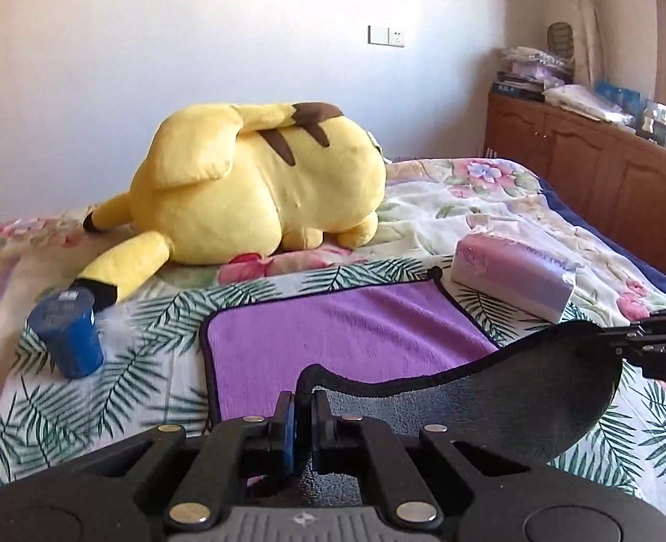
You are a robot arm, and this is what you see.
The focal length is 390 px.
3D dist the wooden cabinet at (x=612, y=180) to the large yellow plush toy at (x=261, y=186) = 51.6 inches
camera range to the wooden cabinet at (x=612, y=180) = 44.1 inches
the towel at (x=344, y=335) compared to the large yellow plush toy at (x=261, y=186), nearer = the towel
